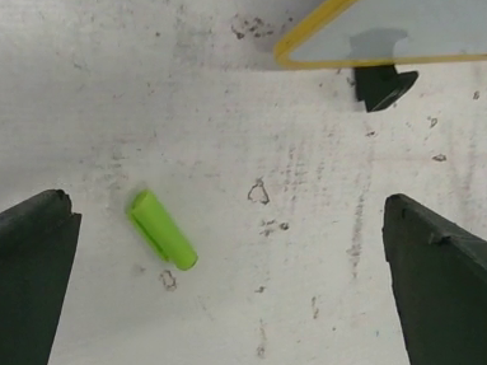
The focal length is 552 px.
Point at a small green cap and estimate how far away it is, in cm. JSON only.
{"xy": [162, 230], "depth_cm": 23.9}
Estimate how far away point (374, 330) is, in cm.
32.6
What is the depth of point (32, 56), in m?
0.211
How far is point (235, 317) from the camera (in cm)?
27.8
